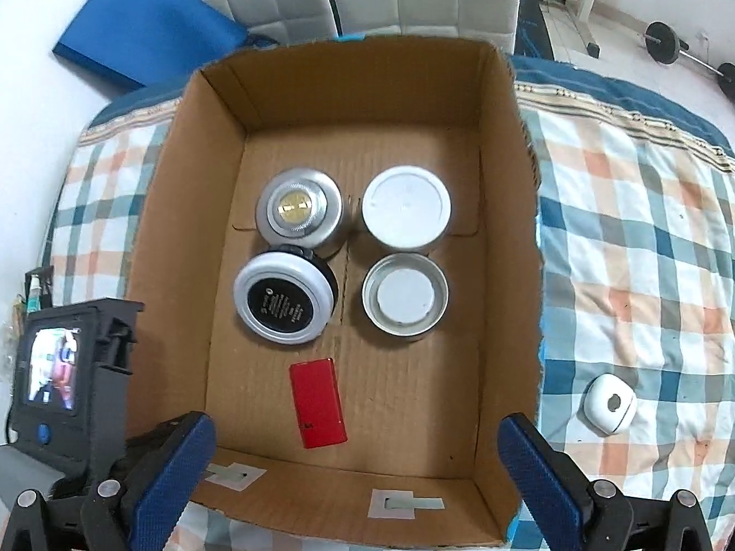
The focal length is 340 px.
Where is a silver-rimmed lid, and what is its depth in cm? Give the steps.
Position in the image: (404, 301)
Endpoints: (361, 295), (448, 295)
Apparent size = 448 - 361 = 87 px
True size: about 6.8 cm
Distance from the camera = focal length * true size / apparent size = 340 * 6.8 / 87 = 26.6 cm
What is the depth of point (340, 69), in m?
0.244
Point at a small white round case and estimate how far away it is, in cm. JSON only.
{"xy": [610, 403], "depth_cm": 23.1}
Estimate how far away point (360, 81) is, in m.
0.258
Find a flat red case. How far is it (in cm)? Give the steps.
Position in the image: (318, 410)
Endpoints: (310, 361), (325, 446)
Apparent size = sqrt((325 - 310)^2 + (446 - 361)^2) = 86 px
True size: about 7.5 cm
Distance from the camera = focal length * true size / apparent size = 340 * 7.5 / 86 = 29.7 cm
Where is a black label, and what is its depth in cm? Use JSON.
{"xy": [282, 303], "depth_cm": 25.2}
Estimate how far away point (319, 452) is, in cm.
27.8
